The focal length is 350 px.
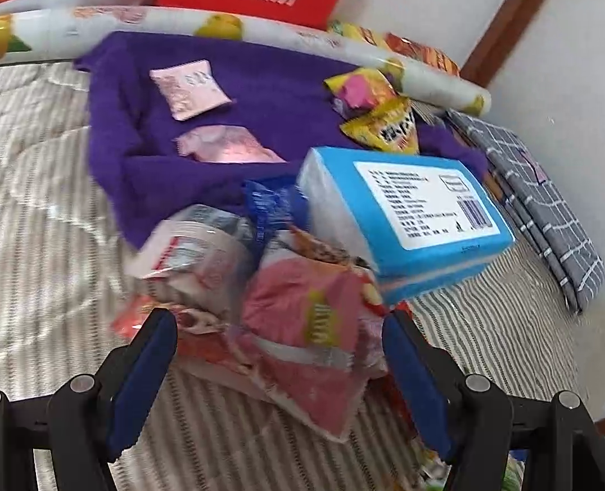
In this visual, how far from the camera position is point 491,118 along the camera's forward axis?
0.69 metres

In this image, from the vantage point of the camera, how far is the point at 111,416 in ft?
0.20

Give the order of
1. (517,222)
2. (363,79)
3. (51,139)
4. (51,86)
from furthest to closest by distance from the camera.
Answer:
(517,222) → (363,79) → (51,86) → (51,139)

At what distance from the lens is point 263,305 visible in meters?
0.14

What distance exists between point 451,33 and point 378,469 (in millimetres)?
776

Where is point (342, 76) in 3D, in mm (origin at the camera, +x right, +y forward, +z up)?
(44, 330, 176)

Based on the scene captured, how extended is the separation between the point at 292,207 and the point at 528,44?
2.496ft

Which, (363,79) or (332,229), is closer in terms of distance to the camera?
(332,229)

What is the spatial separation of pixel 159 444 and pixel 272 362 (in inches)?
2.52

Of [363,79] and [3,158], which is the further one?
[363,79]

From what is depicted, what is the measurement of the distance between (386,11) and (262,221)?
0.56m

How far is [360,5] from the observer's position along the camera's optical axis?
48.7cm

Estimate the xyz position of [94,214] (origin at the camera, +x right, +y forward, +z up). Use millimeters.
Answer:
(-124, 179, 17)

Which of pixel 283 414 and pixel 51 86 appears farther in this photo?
pixel 51 86

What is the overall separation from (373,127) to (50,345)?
11.91 inches

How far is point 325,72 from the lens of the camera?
1.238ft

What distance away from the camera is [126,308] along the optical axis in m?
0.14

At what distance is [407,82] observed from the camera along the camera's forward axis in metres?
0.46

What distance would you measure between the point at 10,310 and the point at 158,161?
0.11 m

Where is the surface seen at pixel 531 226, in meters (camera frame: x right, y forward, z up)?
(0.288, 0.365, 0.019)

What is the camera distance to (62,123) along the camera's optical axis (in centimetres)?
20.8

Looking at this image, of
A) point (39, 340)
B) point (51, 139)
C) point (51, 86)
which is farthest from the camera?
point (51, 86)

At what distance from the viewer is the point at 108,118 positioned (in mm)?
173
